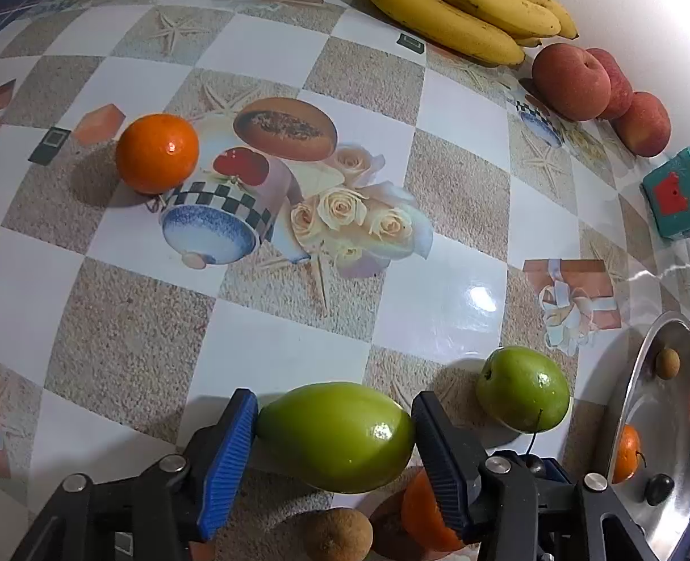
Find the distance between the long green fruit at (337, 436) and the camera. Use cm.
approximately 9.5 centimetres
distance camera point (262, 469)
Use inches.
approximately 4.6 inches
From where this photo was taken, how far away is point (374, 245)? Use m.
approximately 0.154 metres
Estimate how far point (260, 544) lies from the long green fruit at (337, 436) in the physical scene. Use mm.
approximately 67 millimetres
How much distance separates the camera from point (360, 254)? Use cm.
approximately 15.2 centimetres
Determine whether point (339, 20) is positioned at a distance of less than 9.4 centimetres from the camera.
no
